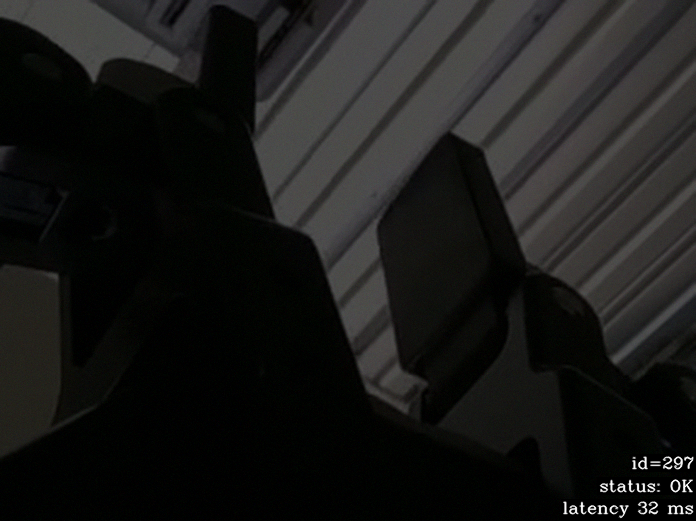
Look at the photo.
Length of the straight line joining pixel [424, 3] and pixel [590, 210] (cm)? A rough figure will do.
12cm
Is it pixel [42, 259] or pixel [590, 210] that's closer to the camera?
pixel [42, 259]
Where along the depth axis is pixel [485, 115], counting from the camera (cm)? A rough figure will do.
39cm
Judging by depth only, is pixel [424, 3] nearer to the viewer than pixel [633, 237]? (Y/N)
Y
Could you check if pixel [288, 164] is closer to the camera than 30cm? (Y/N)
N
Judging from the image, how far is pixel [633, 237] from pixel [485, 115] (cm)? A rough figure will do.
9cm
